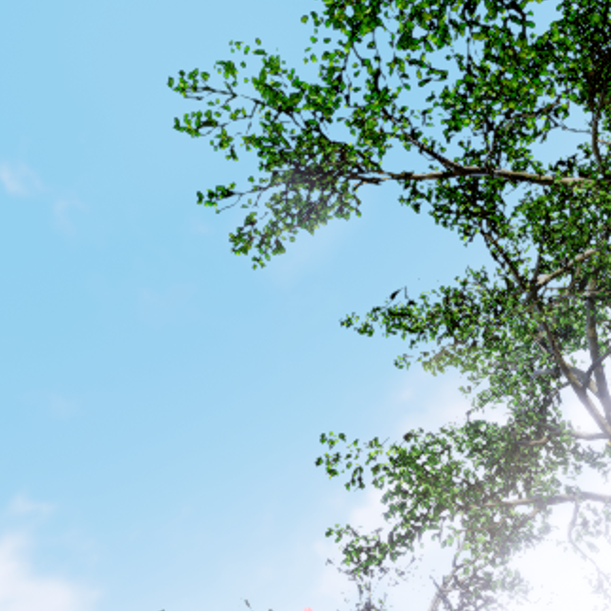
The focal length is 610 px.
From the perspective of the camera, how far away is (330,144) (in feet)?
47.7

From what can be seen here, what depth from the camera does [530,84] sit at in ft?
33.3

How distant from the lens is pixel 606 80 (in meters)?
14.7

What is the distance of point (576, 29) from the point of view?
14.0 m

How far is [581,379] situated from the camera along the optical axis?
785 inches

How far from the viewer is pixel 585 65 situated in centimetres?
1508
